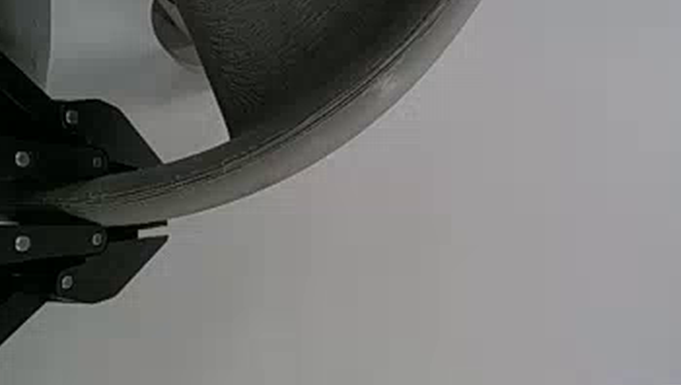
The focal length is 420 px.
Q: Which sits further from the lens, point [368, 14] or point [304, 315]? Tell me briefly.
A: Point [304, 315] is deeper.
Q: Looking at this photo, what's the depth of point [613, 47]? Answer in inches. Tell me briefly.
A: Estimated at 14.6 in.
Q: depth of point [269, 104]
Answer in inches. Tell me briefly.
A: It's roughly 5.0 in from the lens.
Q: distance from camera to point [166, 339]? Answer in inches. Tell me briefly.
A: I'd say 13.0 in.
